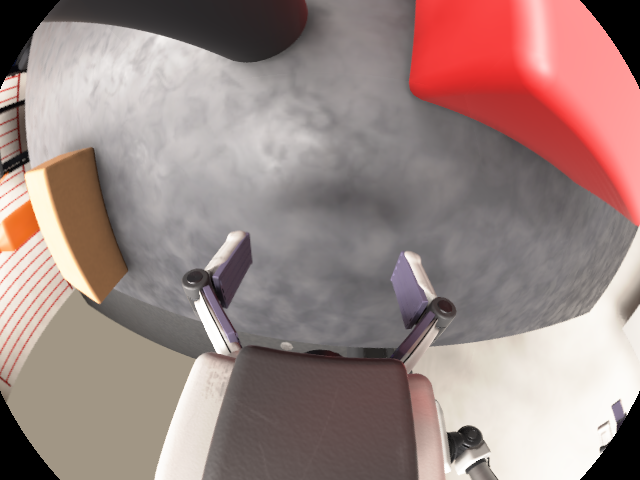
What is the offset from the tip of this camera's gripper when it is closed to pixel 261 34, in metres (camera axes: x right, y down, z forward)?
(-0.035, -0.126, -0.059)

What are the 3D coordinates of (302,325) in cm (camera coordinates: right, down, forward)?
(-2.5, 12.2, 28.7)

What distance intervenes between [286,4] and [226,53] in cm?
5.1

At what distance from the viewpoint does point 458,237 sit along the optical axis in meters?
0.19

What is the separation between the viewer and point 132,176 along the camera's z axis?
177mm

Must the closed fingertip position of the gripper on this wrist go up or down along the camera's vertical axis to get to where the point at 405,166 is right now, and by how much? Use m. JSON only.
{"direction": "up", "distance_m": 0.072}

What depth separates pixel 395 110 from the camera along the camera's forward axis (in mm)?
138

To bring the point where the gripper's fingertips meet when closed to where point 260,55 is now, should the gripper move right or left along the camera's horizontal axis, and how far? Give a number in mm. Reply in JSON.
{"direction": "left", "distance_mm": 44}

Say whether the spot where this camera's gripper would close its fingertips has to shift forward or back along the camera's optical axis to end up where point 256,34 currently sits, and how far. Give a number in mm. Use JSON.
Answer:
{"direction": "back", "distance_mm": 61}

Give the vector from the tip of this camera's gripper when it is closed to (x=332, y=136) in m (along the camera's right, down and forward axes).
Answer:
(0.007, -0.092, 0.018)

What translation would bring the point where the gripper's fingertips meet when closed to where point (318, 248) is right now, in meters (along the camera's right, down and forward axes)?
(-0.004, -0.002, 0.077)

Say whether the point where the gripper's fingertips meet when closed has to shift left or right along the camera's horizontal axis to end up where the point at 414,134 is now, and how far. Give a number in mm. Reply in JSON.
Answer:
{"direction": "right", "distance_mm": 74}

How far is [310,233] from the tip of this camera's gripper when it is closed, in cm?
7.1

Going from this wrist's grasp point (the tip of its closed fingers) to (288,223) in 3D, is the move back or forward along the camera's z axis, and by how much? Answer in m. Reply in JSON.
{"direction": "forward", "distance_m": 0.064}

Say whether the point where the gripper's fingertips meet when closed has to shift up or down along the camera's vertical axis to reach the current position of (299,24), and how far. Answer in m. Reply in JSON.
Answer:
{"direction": "up", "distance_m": 0.157}

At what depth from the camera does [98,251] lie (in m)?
0.19

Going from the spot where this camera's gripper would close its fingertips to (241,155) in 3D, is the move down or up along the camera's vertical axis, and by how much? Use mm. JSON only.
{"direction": "up", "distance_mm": 84}

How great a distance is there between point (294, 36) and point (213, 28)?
0.07 metres

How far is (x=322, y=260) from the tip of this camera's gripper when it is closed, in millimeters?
85
